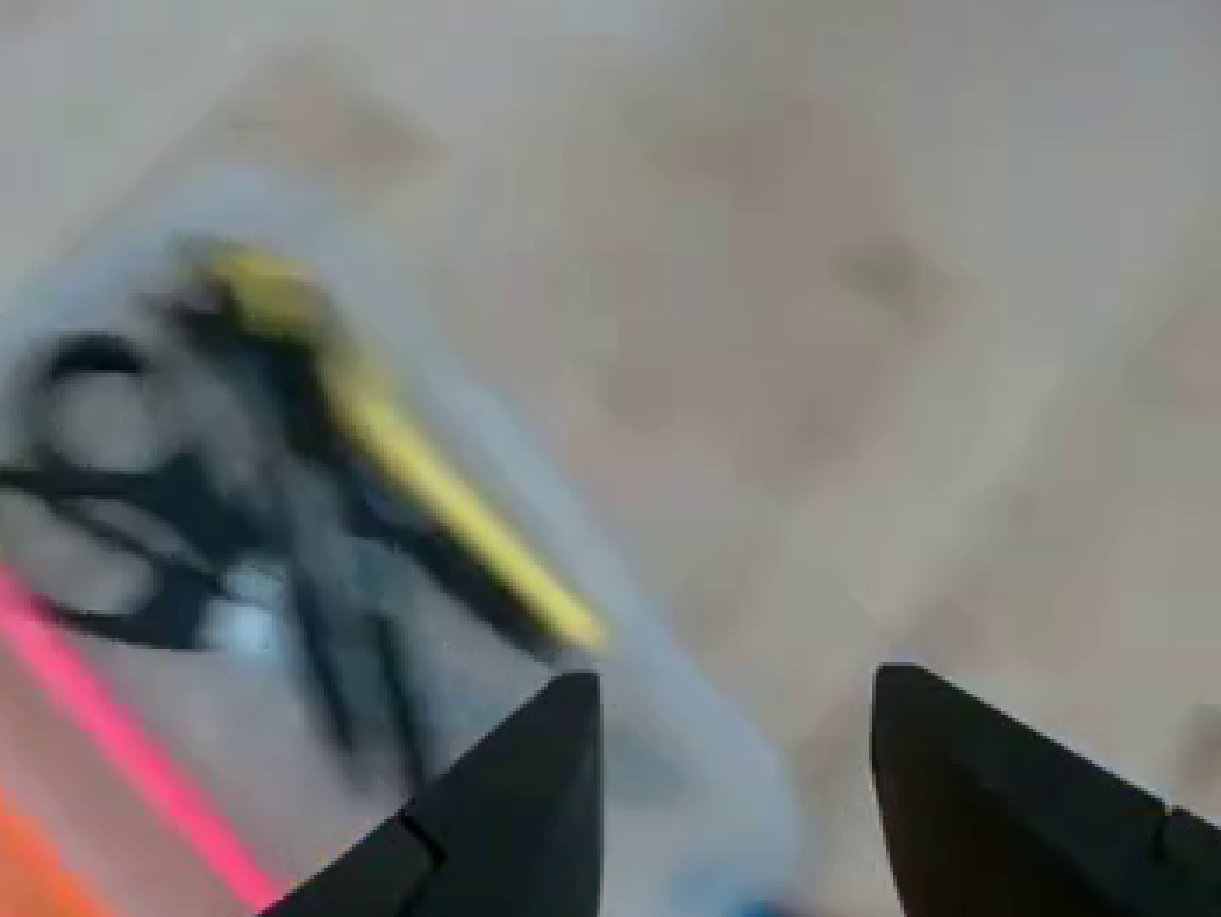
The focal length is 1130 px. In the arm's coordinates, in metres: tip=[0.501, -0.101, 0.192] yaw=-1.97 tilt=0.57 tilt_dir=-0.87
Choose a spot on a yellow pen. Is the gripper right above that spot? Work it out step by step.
Yellow pen: at (462, 503)
Spot straight below the gripper: (465, 688)
Error right in the image ~ -0.003 m
Error up in the image ~ 0.046 m
Image right, in the arm's axes = (cos(yaw), sin(yaw)) = (cos(-1.97), sin(-1.97)) = (-0.389, -0.921)
Image up, in the arm's axes = (-sin(yaw), cos(yaw)) = (0.921, -0.389)
Move = error right * image right + error up * image up = -0.003 * (-0.389, -0.921) + 0.046 * (0.921, -0.389) = (0.044, -0.015) m
Goal = tip + move = (0.501, -0.101) + (0.044, -0.015) = (0.545, -0.116) m
Distance to move = sqrt(0.044**2 + (-0.015)**2) = 0.046 m
Lined up (within 0.02 m)? 0.046 >= 0.02, so no
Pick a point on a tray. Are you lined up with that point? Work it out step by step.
Tray: at (252, 475)
Spot straight below the gripper: (465, 688)
Error right in the image ~ -0.055 m
Error up in the image ~ 0.053 m
Image right, in the arm's axes = (cos(yaw), sin(yaw)) = (cos(-1.97), sin(-1.97)) = (-0.389, -0.921)
Image up, in the arm's axes = (-sin(yaw), cos(yaw)) = (0.921, -0.389)
Move = error right * image right + error up * image up = -0.055 * (-0.389, -0.921) + 0.053 * (0.921, -0.389) = (0.070, 0.030) m
Goal = tip + move = (0.501, -0.101) + (0.070, 0.030) = (0.571, -0.071) m
Distance to move = sqrt(0.070**2 + 0.030**2) = 0.076 m
Lined up (within 0.02 m)? 0.076 >= 0.02, so no
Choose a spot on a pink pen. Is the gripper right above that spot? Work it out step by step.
Pink pen: at (99, 706)
Spot straight below the gripper: (465, 688)
Error right in the image ~ -0.088 m
Error up in the image ~ -0.005 m
Image right, in the arm's axes = (cos(yaw), sin(yaw)) = (cos(-1.97), sin(-1.97)) = (-0.389, -0.921)
Image up, in the arm's axes = (-sin(yaw), cos(yaw)) = (0.921, -0.389)
Move = error right * image right + error up * image up = -0.088 * (-0.389, -0.921) + (-0.005) * (0.921, -0.389) = (0.030, 0.083) m
Goal = tip + move = (0.501, -0.101) + (0.030, 0.083) = (0.531, -0.018) m
Distance to move = sqrt(0.030**2 + 0.083**2) = 0.088 m
Lined up (within 0.02 m)? 0.088 >= 0.02, so no
